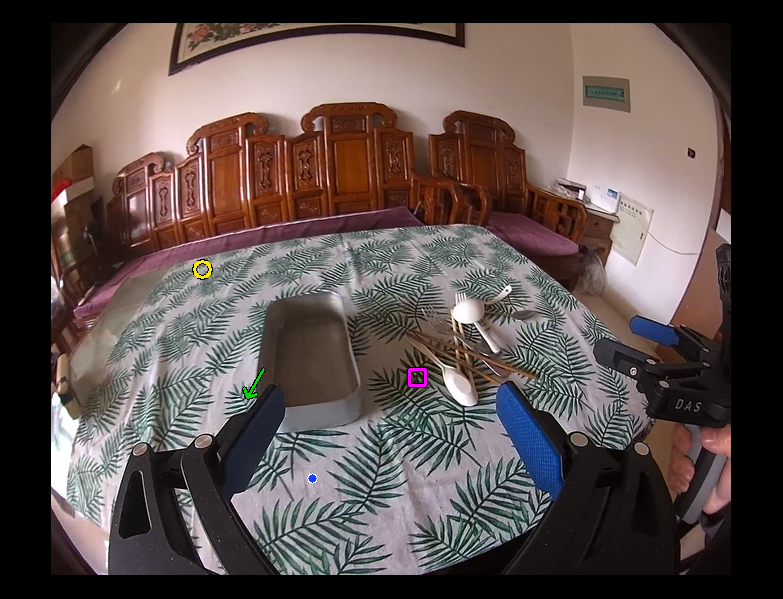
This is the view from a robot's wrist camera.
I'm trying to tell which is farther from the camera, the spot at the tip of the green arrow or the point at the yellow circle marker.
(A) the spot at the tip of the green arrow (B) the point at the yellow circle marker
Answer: B
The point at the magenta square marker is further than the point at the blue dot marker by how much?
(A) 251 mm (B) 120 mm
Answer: B
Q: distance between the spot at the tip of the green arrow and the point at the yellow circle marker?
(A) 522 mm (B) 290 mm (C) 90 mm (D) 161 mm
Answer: A
